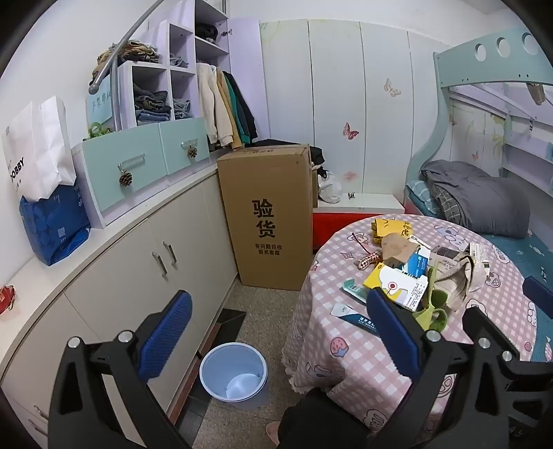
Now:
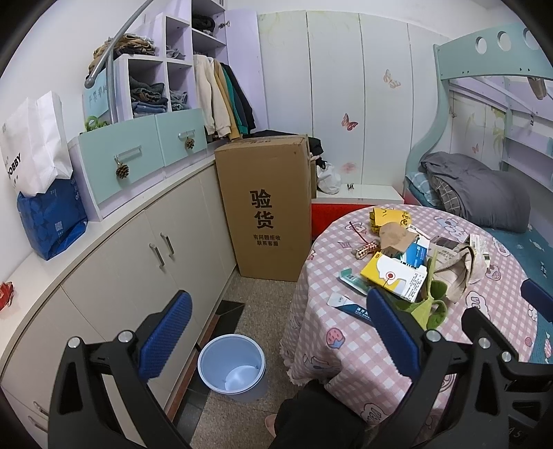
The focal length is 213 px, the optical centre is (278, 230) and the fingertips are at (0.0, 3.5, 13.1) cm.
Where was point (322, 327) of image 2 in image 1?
[327, 336]
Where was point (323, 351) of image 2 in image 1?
[327, 359]
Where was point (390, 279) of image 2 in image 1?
[391, 289]
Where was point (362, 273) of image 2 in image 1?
[364, 283]
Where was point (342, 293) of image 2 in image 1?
[345, 303]
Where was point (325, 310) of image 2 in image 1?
[329, 320]
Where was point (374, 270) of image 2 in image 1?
[377, 281]
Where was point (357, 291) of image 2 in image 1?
[359, 301]
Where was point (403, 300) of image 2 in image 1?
[405, 309]
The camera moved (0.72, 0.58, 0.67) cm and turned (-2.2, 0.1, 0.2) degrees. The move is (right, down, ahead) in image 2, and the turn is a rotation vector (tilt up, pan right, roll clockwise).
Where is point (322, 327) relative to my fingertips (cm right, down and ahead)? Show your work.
Match in image 1: (327, 336)
Lens distortion: too large to triangulate
Depth ≈ 27.1 cm
Right of the camera ≈ 6.3 cm
Down from the camera ≈ 13.6 cm
Offset = (right, down, depth) − fingertips = (6.3, 13.6, 27.1) − (0.0, 3.5, 13.1) = (6.3, 10.1, 14.0) cm
Between the fingers? no
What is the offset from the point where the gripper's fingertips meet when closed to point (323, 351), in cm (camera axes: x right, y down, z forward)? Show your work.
Match in image 1: (327, 359)
Lens distortion: too large to triangulate
Depth ≈ 26.7 cm
Right of the camera ≈ 6.6 cm
Down from the camera ≈ 17.4 cm
Offset = (right, down, depth) − fingertips = (6.6, 17.4, 26.7) − (0.0, 3.5, 13.1) = (6.6, 13.9, 13.6) cm
Between the fingers? no
